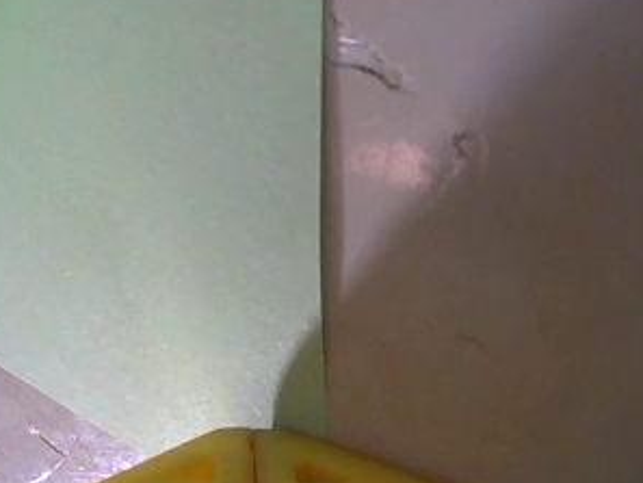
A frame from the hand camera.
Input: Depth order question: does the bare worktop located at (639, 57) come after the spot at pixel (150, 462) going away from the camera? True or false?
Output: False
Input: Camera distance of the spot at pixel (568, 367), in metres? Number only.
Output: 0.068
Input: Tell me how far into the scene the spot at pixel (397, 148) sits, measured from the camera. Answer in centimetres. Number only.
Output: 6.8
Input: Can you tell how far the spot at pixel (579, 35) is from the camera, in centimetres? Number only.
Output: 5.6
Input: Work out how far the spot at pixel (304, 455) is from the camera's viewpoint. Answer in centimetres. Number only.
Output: 8.6
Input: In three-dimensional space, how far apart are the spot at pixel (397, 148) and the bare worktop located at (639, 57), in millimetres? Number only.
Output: 20
